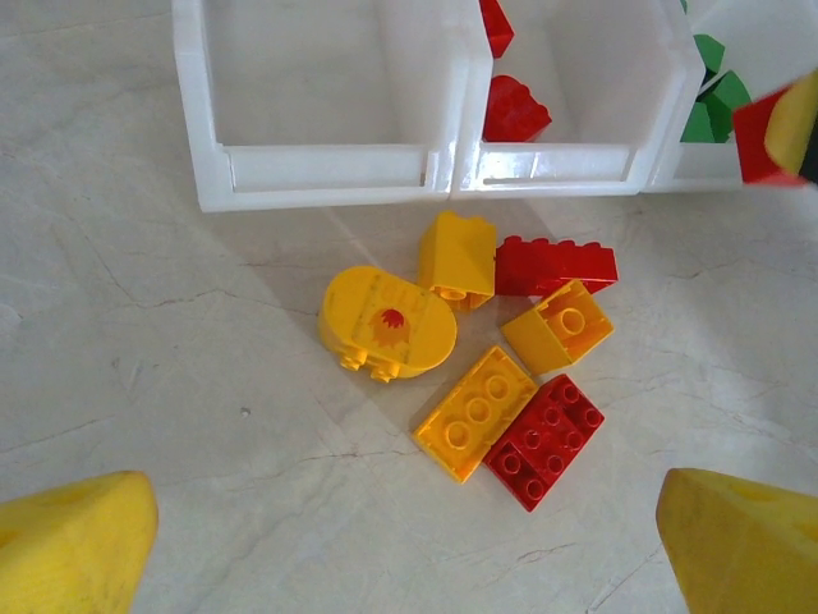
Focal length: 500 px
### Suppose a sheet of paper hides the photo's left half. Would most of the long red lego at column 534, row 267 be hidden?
no

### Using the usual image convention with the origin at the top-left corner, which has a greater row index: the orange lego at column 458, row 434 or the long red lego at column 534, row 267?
the orange lego

